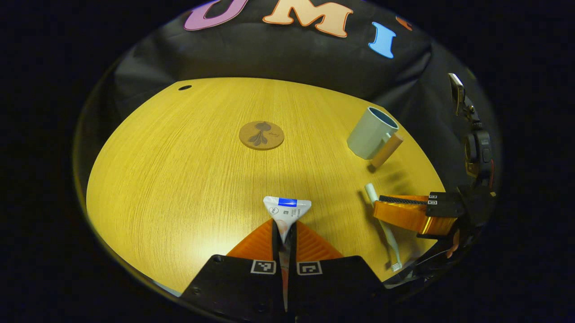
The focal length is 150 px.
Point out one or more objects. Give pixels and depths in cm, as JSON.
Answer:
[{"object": "pale blue cup", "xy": [370, 132], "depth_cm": 21.7}, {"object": "round brown coaster", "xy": [261, 135], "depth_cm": 23.7}, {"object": "yellow wooden bench", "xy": [180, 170], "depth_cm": 16.6}, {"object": "toothpaste", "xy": [286, 210], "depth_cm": 13.0}, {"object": "white toothbrush", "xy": [390, 242], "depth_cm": 12.8}]

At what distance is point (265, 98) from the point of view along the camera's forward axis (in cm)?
34.7

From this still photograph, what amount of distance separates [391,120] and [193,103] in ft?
1.499

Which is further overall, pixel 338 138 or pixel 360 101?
pixel 360 101

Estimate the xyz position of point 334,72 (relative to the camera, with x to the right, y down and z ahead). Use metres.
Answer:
(0.205, -0.453, 0.476)

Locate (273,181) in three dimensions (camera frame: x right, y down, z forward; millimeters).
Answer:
(-18, 26, 189)

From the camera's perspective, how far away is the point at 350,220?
6.69 inches

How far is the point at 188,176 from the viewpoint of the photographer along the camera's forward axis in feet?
0.538

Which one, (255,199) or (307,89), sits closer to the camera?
(255,199)

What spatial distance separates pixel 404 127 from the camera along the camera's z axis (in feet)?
2.118

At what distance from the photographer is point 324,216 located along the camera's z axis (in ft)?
0.552

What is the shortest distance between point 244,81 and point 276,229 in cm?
53.2

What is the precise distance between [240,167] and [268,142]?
0.067 m

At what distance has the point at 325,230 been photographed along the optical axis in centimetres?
15.6

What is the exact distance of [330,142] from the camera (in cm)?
27.0

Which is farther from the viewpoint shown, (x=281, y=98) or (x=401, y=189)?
(x=281, y=98)

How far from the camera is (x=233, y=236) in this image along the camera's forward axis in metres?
0.131

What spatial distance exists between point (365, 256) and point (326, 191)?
12.8 centimetres
